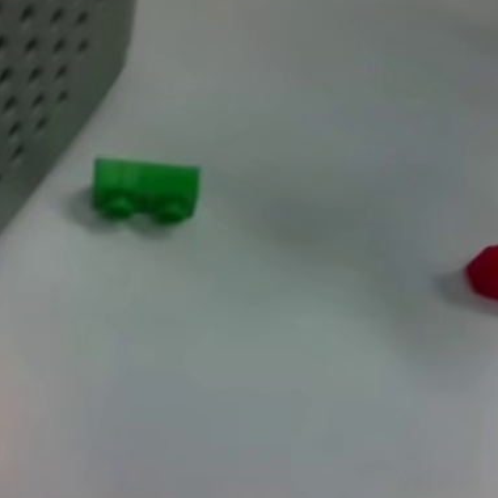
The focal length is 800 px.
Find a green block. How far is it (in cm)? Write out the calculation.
Location: (130, 188)
Endpoints: (94, 187), (197, 196)
Size in pixels = √((197 - 94)² + (196 - 187)²) = 103 px
Physical size ≈ 3.0 cm
Depth = focal length · physical size / size in pixels = 800 · 3.0 / 103 = 23.3 cm
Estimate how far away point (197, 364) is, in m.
0.231
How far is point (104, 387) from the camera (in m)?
0.225
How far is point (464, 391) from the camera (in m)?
0.238
